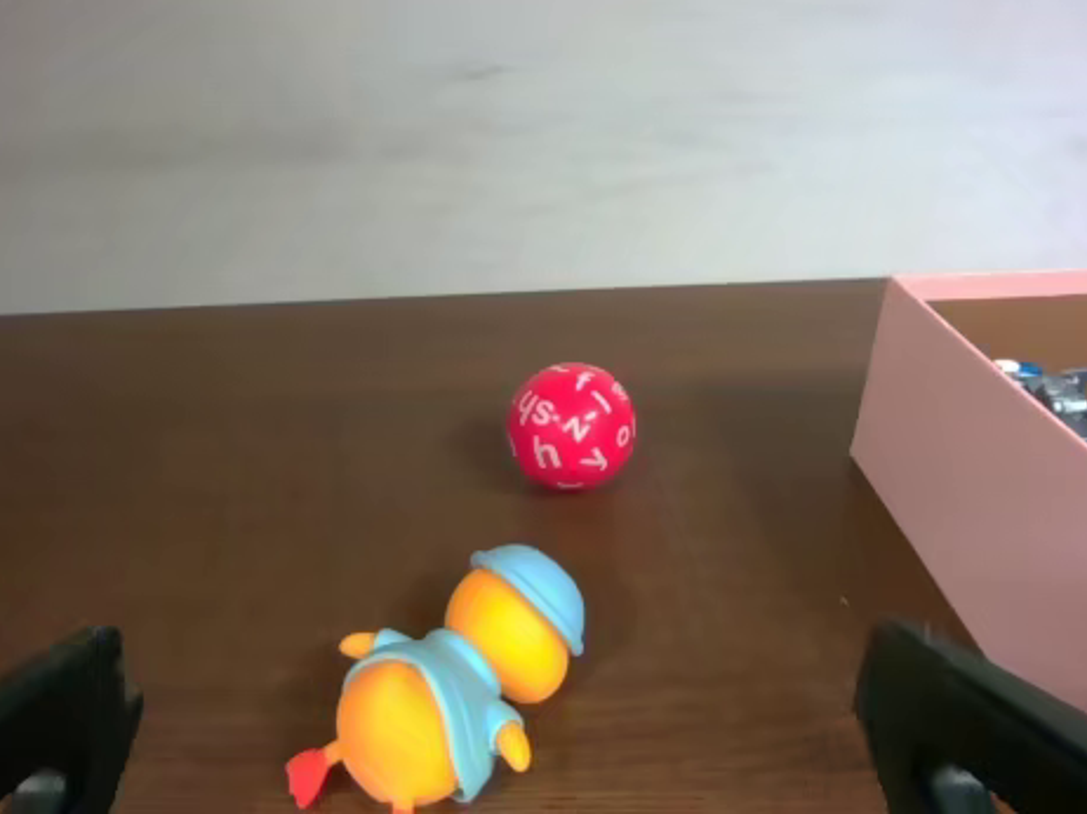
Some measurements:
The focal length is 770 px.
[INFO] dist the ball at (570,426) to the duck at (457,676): 0.147 m
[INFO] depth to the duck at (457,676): 0.254 m
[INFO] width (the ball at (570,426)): 0.065 m
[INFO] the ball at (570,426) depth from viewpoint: 0.369 m
